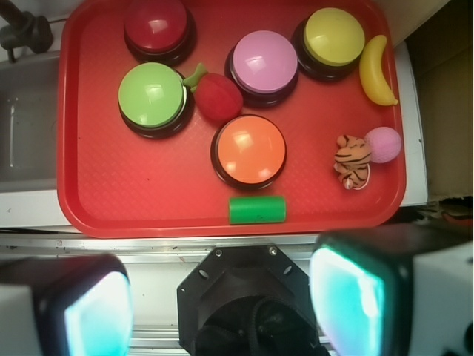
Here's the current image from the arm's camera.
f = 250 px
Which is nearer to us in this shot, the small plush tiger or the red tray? The small plush tiger
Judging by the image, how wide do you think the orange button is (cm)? 7.3 centimeters
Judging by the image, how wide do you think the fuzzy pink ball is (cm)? 3.6 centimeters
